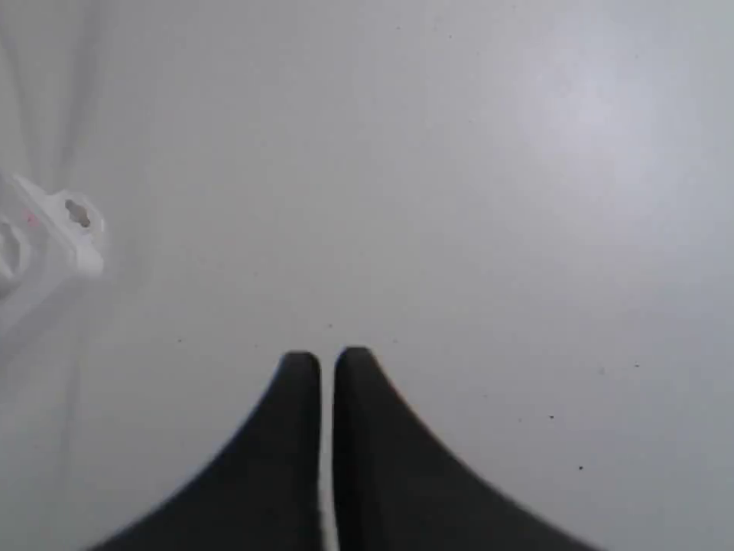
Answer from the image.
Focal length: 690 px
I want to know how far the spot at pixel [177, 148] is from the camera. I need it in cm. 31.2 centimetres.
How far away from the viewer does the spot at pixel [682, 383] sit? I need it in cm. 31.1 centimetres.
The spot at pixel [625, 325]: more than 70 centimetres from the lens or not? True or false? False.
what depth is the spot at pixel [582, 27] at
I need it in cm. 32.8 centimetres.
